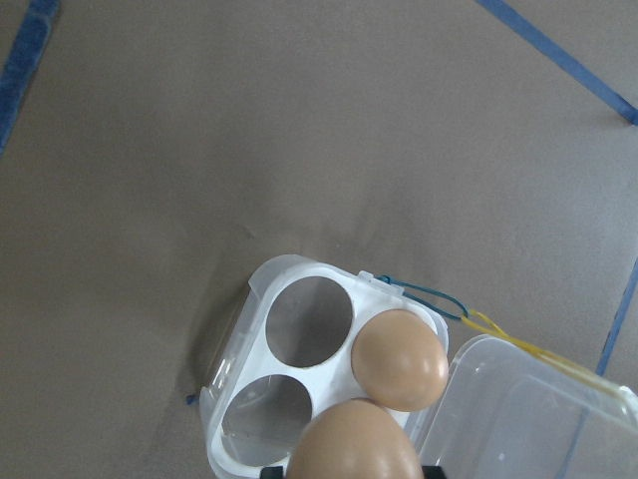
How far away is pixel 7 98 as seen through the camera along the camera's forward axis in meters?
0.175

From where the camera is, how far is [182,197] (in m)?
0.206

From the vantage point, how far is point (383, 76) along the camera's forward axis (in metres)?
0.236

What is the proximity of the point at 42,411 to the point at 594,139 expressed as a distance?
0.348 metres

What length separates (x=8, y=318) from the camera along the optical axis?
0.610 feet

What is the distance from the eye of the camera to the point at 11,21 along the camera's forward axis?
0.172 meters

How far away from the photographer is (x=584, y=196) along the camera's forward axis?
1.017 ft

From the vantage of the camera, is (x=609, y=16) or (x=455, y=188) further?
(x=609, y=16)

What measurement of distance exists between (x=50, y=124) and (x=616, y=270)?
36.3 cm

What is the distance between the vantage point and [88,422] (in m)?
0.204

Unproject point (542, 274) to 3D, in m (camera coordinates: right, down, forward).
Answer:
(0.147, 0.022, 0.305)

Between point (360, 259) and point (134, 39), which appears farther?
point (360, 259)

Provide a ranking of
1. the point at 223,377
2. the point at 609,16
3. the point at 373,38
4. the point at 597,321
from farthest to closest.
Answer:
the point at 597,321 → the point at 609,16 → the point at 373,38 → the point at 223,377

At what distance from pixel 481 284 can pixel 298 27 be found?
0.181m

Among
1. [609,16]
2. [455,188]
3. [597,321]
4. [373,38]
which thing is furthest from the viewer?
[597,321]

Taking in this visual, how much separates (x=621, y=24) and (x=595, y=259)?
15.6 centimetres

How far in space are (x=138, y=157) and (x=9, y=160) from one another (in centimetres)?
4.7

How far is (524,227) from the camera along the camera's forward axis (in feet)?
0.959

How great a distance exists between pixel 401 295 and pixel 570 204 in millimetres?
162

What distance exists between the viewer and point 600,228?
321mm

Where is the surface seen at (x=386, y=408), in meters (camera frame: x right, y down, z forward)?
(0.031, 0.077, 0.213)

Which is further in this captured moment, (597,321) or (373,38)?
(597,321)

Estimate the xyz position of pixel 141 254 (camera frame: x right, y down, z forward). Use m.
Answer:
(-0.078, 0.006, 0.203)
